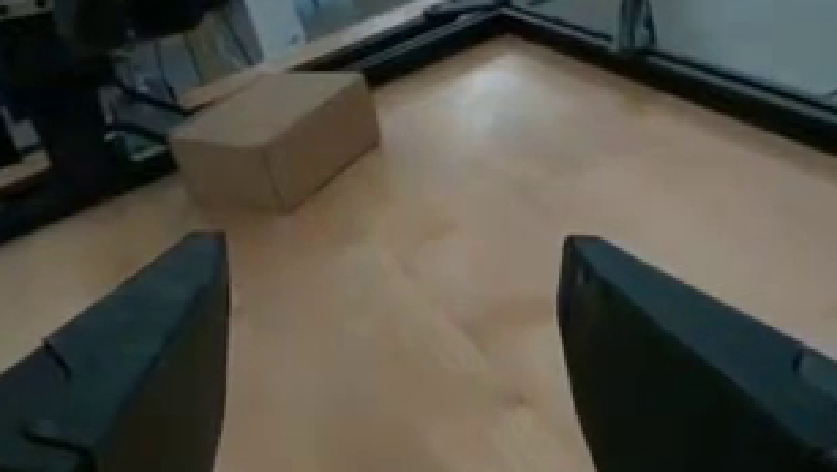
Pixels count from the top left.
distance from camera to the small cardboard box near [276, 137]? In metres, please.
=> Roughly 0.567 m.
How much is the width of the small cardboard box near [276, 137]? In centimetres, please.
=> Roughly 14.6 cm.
